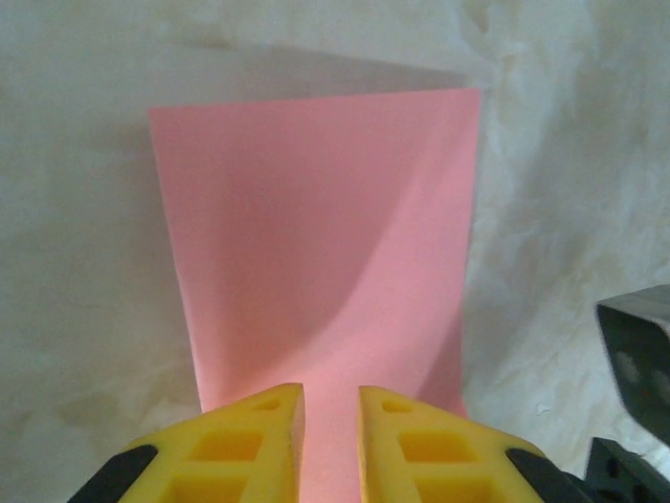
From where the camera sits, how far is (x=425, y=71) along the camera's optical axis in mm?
115

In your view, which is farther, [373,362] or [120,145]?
[373,362]

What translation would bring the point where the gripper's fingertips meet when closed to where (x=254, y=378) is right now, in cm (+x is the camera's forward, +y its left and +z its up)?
(0.9, 1.9, 0.3)

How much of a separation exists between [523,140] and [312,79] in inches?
3.71

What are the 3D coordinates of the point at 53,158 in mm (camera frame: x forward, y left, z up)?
(69, 47, 16)

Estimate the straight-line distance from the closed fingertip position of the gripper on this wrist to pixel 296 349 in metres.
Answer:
0.020

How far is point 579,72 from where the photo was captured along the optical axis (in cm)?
16.5

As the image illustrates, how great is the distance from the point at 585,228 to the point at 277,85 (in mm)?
175

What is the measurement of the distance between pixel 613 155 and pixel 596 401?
158 millimetres

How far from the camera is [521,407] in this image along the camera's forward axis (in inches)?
7.77

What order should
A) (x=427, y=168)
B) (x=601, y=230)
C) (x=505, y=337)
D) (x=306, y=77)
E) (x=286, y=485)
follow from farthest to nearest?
(x=601, y=230), (x=505, y=337), (x=427, y=168), (x=306, y=77), (x=286, y=485)

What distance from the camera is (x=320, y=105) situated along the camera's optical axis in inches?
3.84

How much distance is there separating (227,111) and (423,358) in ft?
0.336

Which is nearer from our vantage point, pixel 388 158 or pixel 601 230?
pixel 388 158

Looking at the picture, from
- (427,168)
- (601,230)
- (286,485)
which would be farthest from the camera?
(601,230)

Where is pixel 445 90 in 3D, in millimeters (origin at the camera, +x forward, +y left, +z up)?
(121, -35, 48)

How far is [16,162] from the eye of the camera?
0.066 meters

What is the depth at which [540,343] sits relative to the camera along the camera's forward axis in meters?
0.194

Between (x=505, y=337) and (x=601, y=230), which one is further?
(x=601, y=230)

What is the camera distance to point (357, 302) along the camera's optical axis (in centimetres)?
11.8

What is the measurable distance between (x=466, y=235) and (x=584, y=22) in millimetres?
100

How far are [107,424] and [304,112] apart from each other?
79mm

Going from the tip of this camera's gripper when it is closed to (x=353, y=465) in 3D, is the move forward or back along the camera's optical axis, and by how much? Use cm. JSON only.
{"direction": "forward", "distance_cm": 3.8}

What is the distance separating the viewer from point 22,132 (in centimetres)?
6.6

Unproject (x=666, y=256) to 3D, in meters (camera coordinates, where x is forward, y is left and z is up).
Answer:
(0.284, -0.236, -0.001)

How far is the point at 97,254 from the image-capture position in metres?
0.076

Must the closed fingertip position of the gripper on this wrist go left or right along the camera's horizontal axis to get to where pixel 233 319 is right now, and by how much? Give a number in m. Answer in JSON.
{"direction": "left", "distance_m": 0.023}
